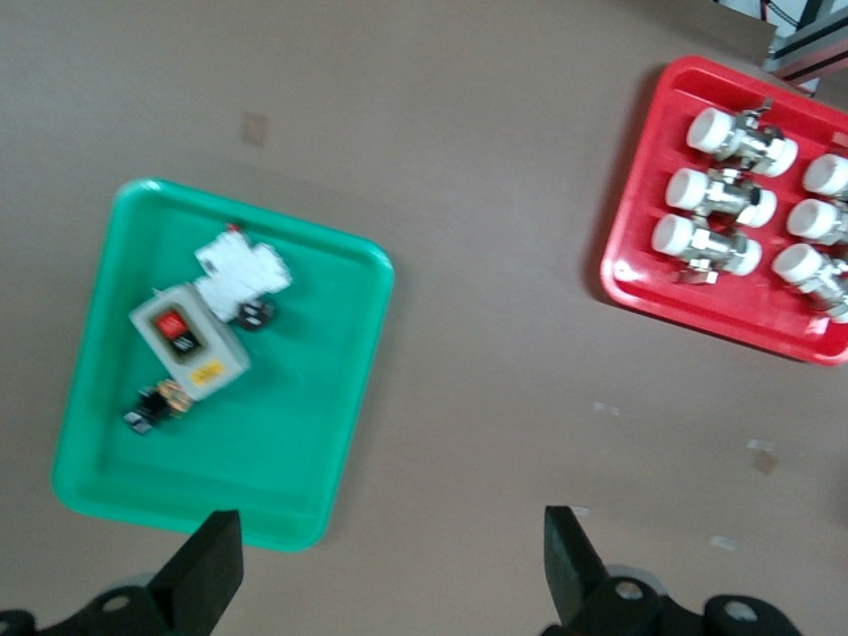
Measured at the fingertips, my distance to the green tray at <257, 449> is 0.414 meters.
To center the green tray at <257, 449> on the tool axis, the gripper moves 0.169 meters to the left and 0.102 meters down.
